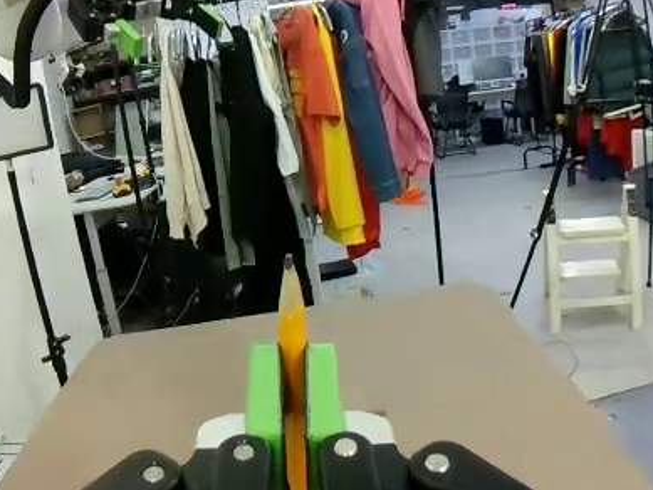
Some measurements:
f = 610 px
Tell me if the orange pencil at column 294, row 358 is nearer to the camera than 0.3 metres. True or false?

true

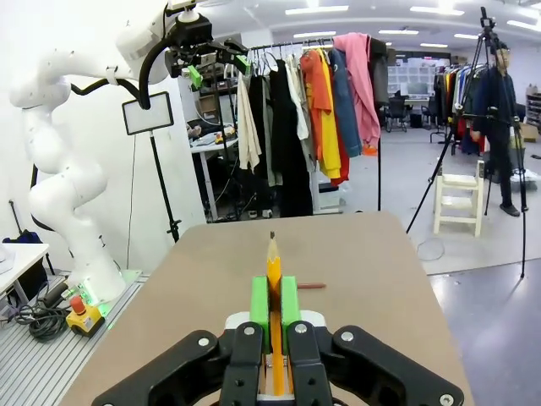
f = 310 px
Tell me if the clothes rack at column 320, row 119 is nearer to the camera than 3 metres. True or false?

true

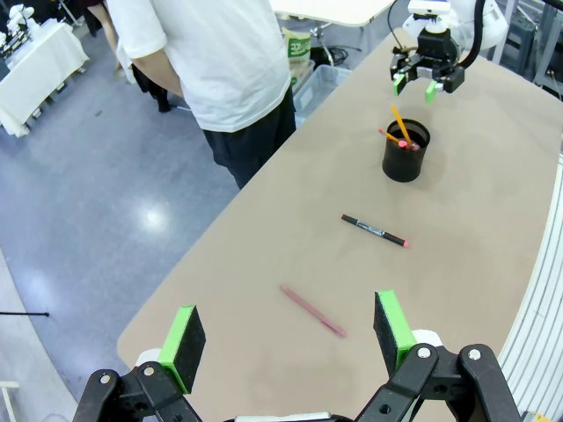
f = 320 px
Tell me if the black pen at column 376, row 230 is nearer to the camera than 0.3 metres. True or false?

false

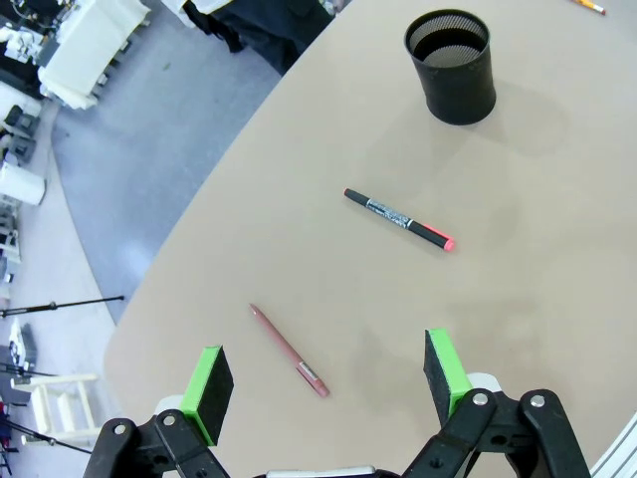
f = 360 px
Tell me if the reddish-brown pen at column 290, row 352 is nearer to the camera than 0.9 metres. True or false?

true

